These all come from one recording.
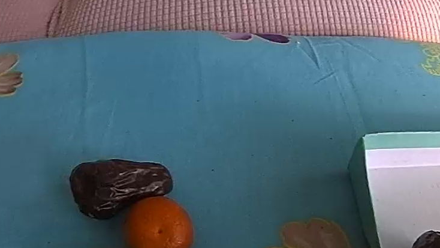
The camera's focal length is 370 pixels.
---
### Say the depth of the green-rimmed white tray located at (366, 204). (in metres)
That's 0.188 m.

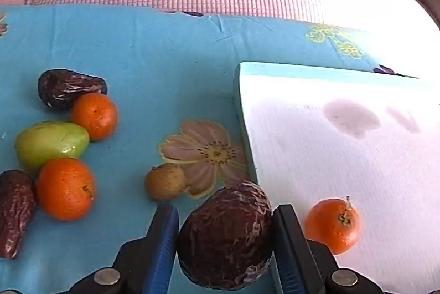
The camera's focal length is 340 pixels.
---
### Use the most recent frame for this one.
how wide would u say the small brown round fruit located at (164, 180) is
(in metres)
0.027 m, roughly.

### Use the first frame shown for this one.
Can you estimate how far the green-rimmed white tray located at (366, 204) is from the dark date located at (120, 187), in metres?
Somewhere around 0.132 m.

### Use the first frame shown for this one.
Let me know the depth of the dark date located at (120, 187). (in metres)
Looks like 0.188 m.

